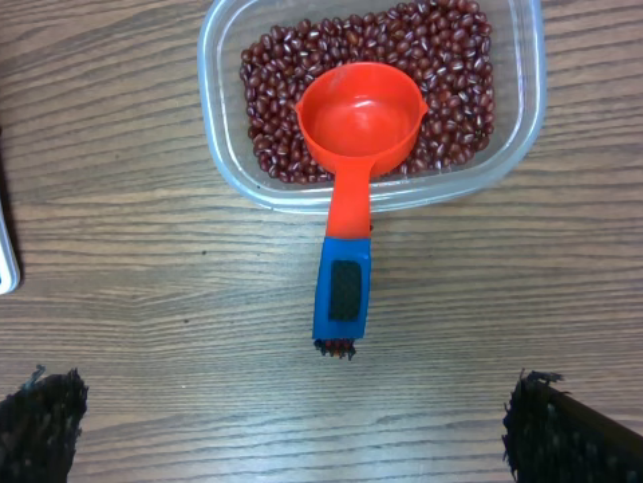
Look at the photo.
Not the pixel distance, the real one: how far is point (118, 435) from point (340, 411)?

17.1 centimeters.

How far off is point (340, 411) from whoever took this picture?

30.3 centimeters.

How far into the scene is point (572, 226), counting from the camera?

27.3 centimeters.

